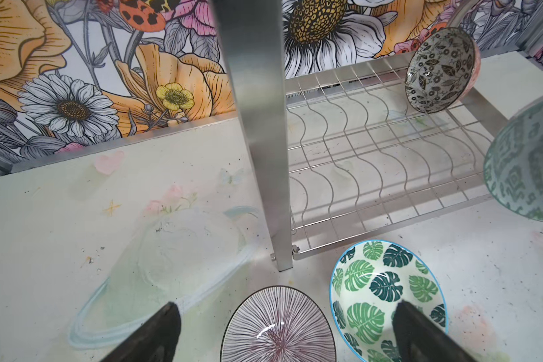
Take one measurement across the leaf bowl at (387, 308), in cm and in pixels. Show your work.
Physical size ≈ 12.2 cm
Edges: (346, 343), (423, 261)
Size in the image = √((423 - 346)² + (343 - 261)²) = 112 px
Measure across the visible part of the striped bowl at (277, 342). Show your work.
Physical size ≈ 11.3 cm
Edges: (222, 340), (334, 340)
Size in the image = 334 - 222 = 112 px
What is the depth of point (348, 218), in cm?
34.1
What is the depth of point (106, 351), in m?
0.270
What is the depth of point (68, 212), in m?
0.359
